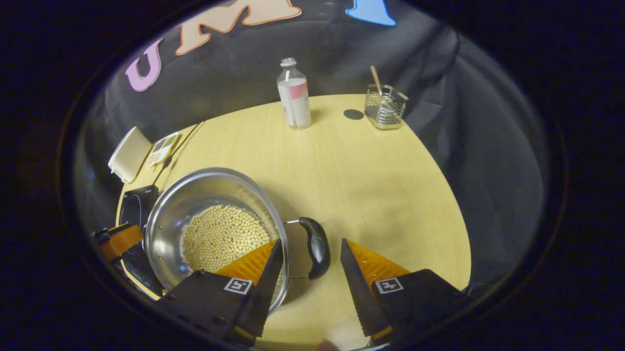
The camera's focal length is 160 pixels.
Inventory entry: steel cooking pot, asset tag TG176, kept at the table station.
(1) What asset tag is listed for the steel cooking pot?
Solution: TG176
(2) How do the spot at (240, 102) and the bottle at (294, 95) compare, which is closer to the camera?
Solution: the bottle at (294, 95)
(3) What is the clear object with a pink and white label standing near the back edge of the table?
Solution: It is a bottle.
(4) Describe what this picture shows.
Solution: A wide-angle view shows a gripper with orange and black fingers over a pale wooden table holding a metal pot of small round beige pieces, a bottle and a wire basket, with dark cloth and colourful letters behind.
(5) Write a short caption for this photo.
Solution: Robot gripper above a pot on a table
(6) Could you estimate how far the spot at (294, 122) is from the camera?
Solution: 0.336 m
